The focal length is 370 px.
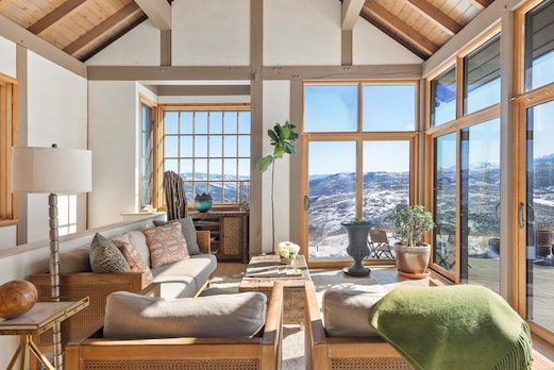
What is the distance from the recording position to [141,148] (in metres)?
6.19

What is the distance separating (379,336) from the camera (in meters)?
1.46

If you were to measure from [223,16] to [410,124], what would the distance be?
3418 mm

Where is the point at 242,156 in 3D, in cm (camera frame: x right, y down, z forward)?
(-62, -52, 686)

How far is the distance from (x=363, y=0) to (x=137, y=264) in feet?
13.8

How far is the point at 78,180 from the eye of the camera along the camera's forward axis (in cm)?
247

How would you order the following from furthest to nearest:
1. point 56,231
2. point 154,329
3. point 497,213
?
point 497,213, point 56,231, point 154,329

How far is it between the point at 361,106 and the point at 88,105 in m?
4.25

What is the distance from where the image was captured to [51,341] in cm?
260

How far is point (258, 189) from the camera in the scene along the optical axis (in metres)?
5.82

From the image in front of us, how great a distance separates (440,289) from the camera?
1469mm

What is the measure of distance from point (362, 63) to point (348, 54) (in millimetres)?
255

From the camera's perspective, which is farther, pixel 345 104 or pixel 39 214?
pixel 345 104

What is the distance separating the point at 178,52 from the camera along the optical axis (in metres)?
5.87

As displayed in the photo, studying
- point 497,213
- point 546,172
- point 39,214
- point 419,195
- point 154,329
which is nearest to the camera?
point 154,329

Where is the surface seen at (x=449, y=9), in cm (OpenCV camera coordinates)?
(212, -216, 446)

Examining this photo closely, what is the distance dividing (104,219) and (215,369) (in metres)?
5.05

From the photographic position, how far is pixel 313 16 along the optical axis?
578cm

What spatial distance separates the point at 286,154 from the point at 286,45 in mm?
1720

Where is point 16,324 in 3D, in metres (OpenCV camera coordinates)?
(-1.29, 0.69, 1.88)

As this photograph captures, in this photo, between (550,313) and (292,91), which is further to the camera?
(292,91)

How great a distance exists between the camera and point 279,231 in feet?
19.2

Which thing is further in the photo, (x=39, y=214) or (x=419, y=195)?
(x=419, y=195)
